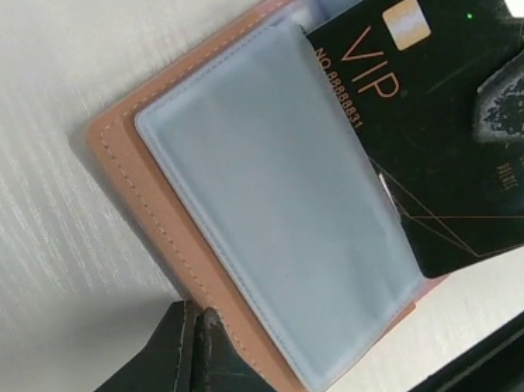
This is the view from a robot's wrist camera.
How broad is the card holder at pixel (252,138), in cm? 5.1 cm
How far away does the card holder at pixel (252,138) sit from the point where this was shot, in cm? 14.5 cm
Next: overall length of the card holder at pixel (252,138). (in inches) 3.7 in
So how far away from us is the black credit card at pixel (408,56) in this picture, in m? 0.144 m
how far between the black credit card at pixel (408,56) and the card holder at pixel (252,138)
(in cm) 4.6 cm
